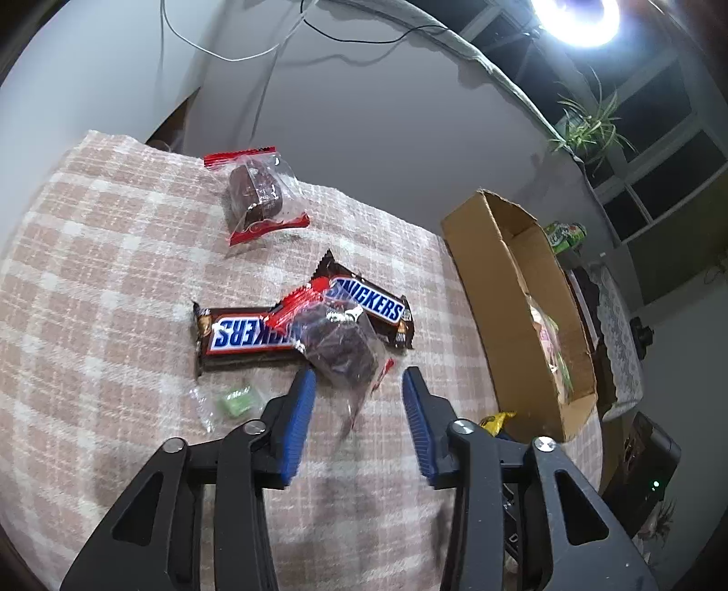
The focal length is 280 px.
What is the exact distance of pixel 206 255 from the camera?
0.488ft

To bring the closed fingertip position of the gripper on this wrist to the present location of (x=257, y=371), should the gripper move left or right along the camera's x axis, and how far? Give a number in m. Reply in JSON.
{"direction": "left", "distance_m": 0.054}

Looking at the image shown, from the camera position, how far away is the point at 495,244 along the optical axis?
22.6 cm

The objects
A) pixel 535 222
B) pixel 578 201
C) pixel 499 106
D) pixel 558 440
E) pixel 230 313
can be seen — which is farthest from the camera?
pixel 578 201

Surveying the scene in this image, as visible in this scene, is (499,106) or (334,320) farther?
(499,106)

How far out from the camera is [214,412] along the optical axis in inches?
4.70

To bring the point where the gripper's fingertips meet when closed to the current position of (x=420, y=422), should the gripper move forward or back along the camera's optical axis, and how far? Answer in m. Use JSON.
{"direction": "back", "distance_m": 0.042}

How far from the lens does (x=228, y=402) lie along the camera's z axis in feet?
0.412

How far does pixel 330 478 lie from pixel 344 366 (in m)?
0.068

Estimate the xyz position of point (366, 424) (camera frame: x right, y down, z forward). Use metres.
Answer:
(0.005, 0.074, 0.160)

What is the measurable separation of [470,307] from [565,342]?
0.179 metres

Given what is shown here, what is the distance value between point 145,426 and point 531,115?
2.636 feet

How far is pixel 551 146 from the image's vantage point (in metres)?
0.522

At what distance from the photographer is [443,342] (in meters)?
0.221

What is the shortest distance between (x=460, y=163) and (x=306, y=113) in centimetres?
39.4

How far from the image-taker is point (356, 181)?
26.56 inches

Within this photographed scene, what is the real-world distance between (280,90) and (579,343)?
2.225ft

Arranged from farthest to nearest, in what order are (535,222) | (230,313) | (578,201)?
(578,201) > (535,222) > (230,313)

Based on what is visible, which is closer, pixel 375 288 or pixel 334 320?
pixel 334 320

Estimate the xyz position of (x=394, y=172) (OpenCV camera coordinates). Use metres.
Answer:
(0.090, -0.328, 0.653)

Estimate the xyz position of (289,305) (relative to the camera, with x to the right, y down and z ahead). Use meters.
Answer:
(-0.034, 0.002, 0.133)

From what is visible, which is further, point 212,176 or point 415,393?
point 212,176

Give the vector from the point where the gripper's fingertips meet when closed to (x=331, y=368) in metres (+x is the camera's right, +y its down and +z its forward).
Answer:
(-0.013, -0.003, 0.000)

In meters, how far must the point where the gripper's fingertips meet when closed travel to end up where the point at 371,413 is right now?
0.049

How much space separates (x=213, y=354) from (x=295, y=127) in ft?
1.899

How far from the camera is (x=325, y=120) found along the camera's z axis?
51.0 cm

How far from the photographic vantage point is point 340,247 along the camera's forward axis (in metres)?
0.203
